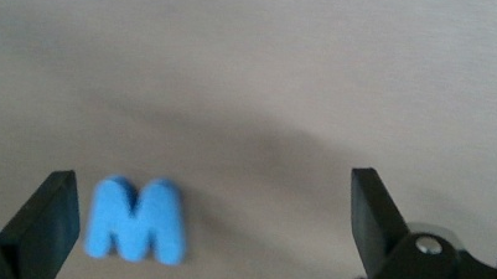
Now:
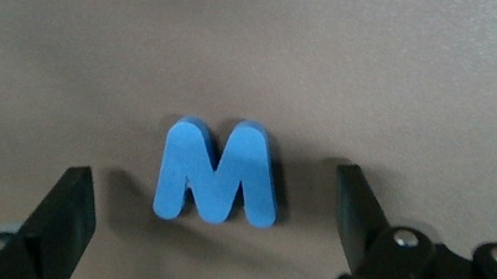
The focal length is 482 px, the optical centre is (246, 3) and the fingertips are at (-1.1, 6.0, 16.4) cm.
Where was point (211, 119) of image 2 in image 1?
[135, 176]
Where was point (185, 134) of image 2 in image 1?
[109, 190]
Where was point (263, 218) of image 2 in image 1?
[171, 258]
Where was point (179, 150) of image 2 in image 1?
[104, 203]
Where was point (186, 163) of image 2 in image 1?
[110, 213]
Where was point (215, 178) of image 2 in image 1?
[134, 226]
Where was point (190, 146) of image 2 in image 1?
[113, 200]
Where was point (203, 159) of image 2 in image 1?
[125, 210]
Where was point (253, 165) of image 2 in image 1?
[165, 216]
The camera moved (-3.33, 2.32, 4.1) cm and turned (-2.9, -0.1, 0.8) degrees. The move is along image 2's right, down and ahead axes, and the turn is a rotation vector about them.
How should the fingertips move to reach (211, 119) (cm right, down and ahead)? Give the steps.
In image 1: (135, 176)
Lens distortion: small
With the camera's turn undone = (135, 176) rotated by (2.9, 0.1, -0.8) degrees = (140, 150)
Shift in x = 140 - 211 = -71 px
Pixels from centre = 140 - 246 = -106 px
Depth = (focal length × move right - pixels from centre × move ahead) / shift = (482 × (-3.33) - (-106) × 4.1) / (-71) = (-1605.06 - (-434.6)) / (-71) = -1170.46 / (-71) = 16.5 cm
Right of the camera = (x - centre x) × depth / focal length = (211 - 246) × 16.5 / 482 = -1.2 cm
Down from the camera = (y - centre y) × depth / focal length = (119 - 3) × 16.5 / 482 = 4.0 cm
From the fingertips = (right, down, depth) - fingertips = (-1.2, 4.0, 16.5) - (-1.1, 6.0, 16.4) = (-0.1, -2.0, 0.1) cm
Between the fingers? no
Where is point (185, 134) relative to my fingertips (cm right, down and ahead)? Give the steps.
In image 1: (109, 190)
Lens distortion: small
With the camera's turn undone = (109, 190) rotated by (2.9, 0.1, -0.8) degrees = (115, 164)
Shift in x = 115 - 185 = -70 px
Pixels from centre = 115 - 246 = -131 px
Depth = (focal length × move right - pixels from centre × move ahead) / shift = (482 × (-3.33) - (-131) × 4.1) / (-70) = (-1605.06 - (-537.1)) / (-70) = -1067.96 / (-70) = 15.3 cm
Right of the camera = (x - centre x) × depth / focal length = (185 - 246) × 15.3 / 482 = -1.9 cm
Down from the camera = (y - centre y) × depth / focal length = (134 - 3) × 15.3 / 482 = 4.2 cm
From the fingertips = (right, down, depth) - fingertips = (-1.9, 4.2, 15.3) - (-1.1, 6.0, 16.4) = (-0.8, -1.8, -1.1) cm
Between the fingers? no
